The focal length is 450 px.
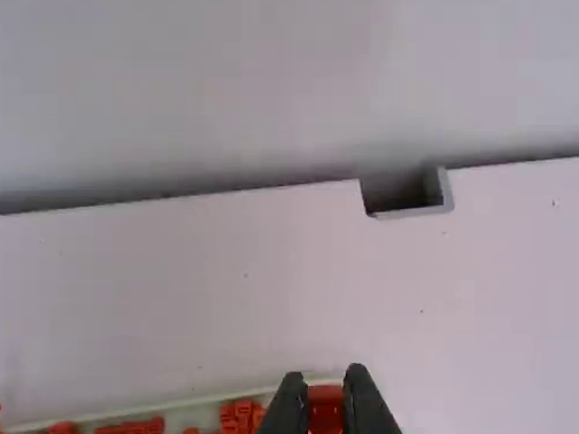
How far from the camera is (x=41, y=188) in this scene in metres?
0.317

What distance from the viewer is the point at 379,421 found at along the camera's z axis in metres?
0.067

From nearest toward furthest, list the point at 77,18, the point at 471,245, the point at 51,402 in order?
1. the point at 77,18
2. the point at 51,402
3. the point at 471,245

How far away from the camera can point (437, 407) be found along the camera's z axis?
0.276m

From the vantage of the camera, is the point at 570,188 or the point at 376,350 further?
the point at 570,188

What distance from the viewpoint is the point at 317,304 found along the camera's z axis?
294mm

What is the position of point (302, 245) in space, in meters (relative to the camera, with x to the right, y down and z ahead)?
(0.009, 0.019, 0.306)

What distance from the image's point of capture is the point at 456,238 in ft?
1.023

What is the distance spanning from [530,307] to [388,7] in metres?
0.224

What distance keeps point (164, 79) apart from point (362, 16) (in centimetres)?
10.0

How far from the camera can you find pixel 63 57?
20.6 cm

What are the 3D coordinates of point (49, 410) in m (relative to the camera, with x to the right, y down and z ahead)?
(-0.139, 0.113, 0.267)

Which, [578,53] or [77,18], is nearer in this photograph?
[77,18]

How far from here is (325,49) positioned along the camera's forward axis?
21.8 centimetres

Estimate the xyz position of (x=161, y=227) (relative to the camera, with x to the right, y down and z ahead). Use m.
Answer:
(-0.085, 0.007, 0.306)

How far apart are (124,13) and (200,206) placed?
14.7cm

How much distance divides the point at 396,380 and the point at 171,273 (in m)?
0.161

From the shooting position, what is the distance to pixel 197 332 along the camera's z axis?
286mm

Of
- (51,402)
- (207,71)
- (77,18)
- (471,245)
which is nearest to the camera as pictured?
(77,18)

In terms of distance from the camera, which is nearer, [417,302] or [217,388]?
[217,388]

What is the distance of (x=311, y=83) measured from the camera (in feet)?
0.795

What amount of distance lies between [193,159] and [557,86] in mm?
240

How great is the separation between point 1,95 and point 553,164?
359mm
